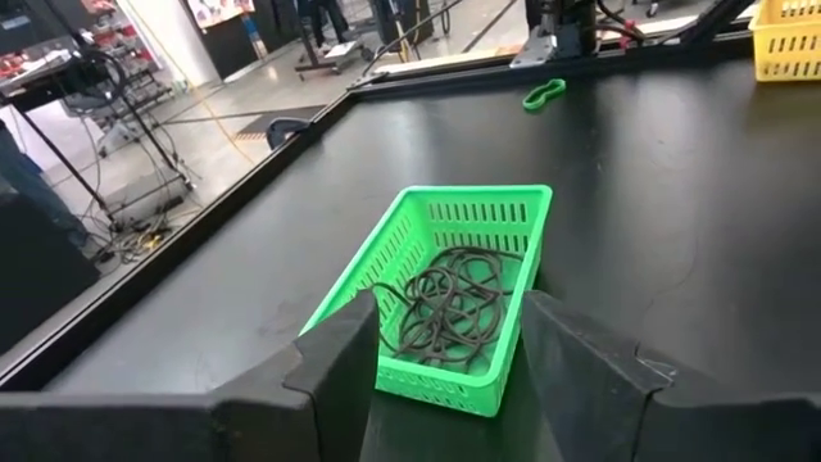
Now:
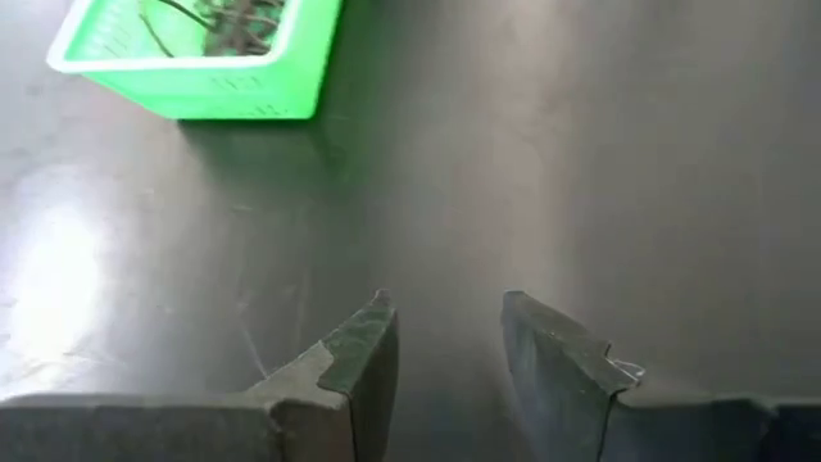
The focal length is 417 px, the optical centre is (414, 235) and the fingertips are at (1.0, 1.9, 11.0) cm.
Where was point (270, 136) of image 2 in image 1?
[452, 420]
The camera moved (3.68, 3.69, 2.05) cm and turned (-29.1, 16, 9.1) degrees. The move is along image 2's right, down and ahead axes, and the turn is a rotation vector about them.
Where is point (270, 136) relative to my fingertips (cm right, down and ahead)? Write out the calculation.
In image 1: (452, 420)
Lens distortion: small
With the camera's turn undone = (452, 420) rotated by (29.1, -16, -9.1) degrees = (345, 199)
Disparity in x = 345 - 270 = 75 px
Pixels from centre = 345 - 414 = -69 px
Depth = (focal length × move right - pixels from centre × move ahead) / disparity = (417 × 3.68 - (-69) × 2.05) / 75 = (1534.56 - (-141.45)) / 75 = 1676.01 / 75 = 22.3 cm
Right of the camera = (x - centre x) × depth / focal length = (270 - 414) × 22.3 / 417 = -7.7 cm
Down from the camera = (y - centre y) × depth / focal length = (136 - 235) × 22.3 / 417 = -5.3 cm
From the fingertips = (right, down, depth) - fingertips = (-7.7, -5.3, 22.3) - (1.0, 1.9, 11.0) = (-8.7, -7.2, 11.3) cm
Would closing now pinch that exact spot? no
